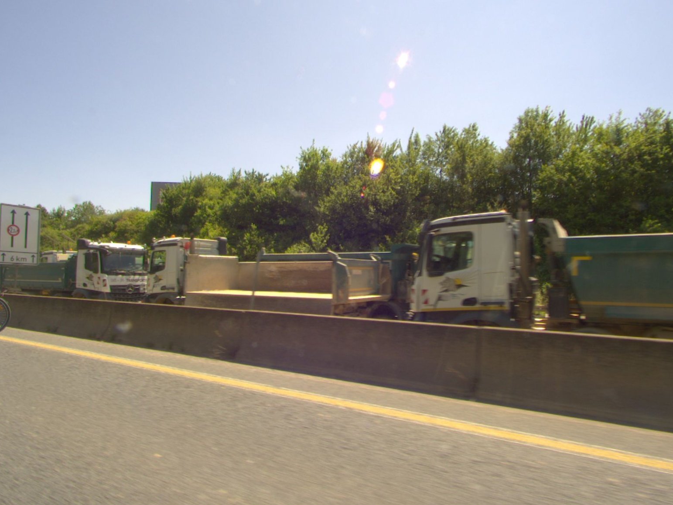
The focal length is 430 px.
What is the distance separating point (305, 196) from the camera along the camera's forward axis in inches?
1815

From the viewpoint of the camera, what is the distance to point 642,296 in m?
6.57

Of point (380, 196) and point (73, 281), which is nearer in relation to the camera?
point (73, 281)

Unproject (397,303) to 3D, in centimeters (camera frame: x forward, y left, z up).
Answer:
(1379, -197, -159)

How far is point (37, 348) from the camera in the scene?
8128mm

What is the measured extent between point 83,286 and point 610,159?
29713 mm

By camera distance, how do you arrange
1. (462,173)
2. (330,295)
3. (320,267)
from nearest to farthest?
(330,295)
(320,267)
(462,173)

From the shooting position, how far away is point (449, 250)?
8.10 metres

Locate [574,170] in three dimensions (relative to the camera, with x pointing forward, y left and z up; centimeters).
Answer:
(2805, -1558, 515)

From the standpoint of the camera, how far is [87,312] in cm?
1003

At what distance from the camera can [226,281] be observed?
15.7 meters

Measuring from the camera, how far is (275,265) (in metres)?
15.4

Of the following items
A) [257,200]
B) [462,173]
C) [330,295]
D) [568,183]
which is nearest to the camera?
[330,295]

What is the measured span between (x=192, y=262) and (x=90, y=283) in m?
5.86

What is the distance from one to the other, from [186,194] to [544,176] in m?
43.9

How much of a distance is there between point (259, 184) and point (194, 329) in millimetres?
39615

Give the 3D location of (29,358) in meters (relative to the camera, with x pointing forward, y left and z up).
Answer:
(7.27, 5.22, -1.72)

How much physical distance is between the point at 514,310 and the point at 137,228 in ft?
206

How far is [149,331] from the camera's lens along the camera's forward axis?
28.6ft

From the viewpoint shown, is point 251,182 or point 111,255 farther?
point 251,182

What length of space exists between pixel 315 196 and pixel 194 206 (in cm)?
1892

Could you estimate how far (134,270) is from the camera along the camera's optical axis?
1794cm

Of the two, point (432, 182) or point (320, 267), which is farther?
point (432, 182)
